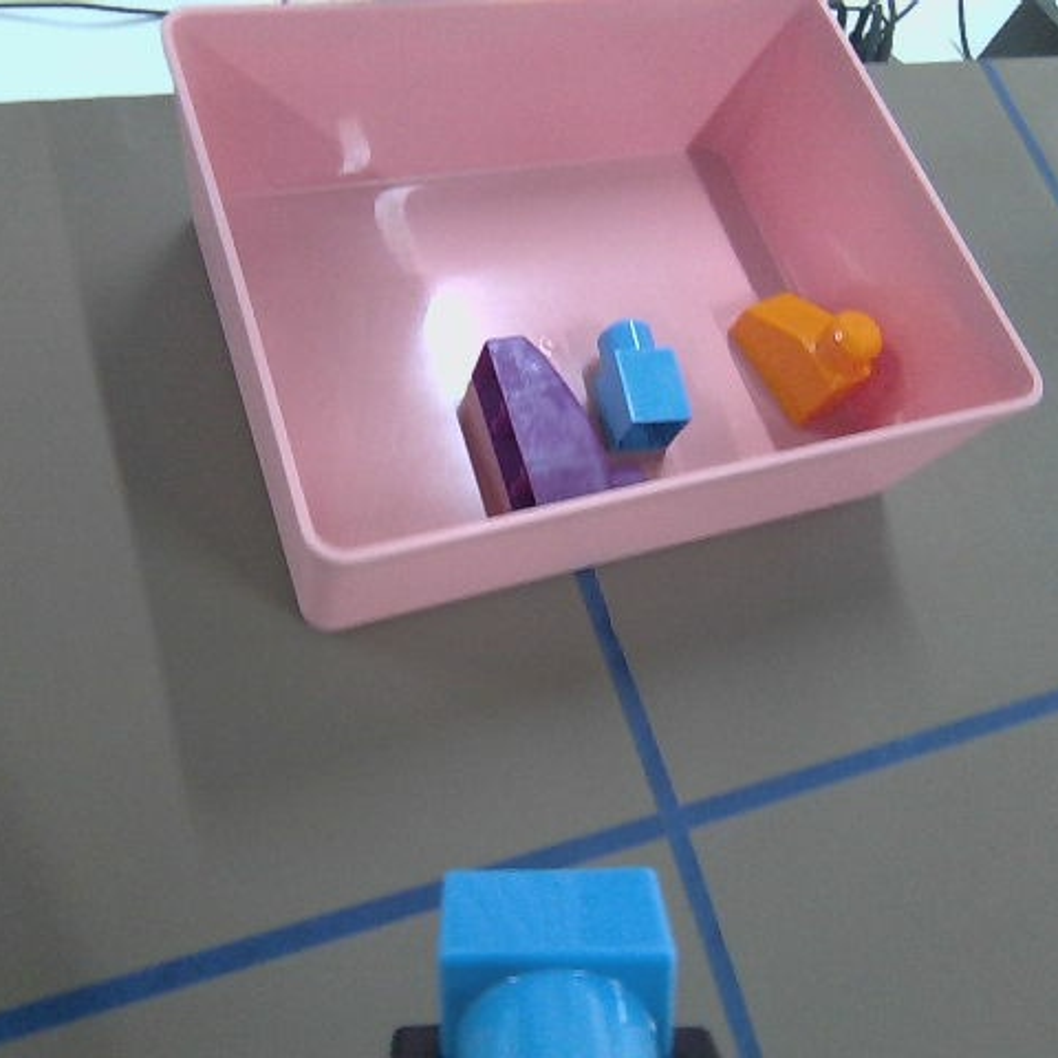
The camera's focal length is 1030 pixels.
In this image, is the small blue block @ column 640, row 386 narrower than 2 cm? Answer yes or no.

No.

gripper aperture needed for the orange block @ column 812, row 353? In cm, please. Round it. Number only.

6

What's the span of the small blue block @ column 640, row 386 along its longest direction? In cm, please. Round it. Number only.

6

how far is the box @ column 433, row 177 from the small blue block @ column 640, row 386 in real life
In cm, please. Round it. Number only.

17

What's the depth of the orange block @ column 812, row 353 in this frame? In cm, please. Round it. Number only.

50

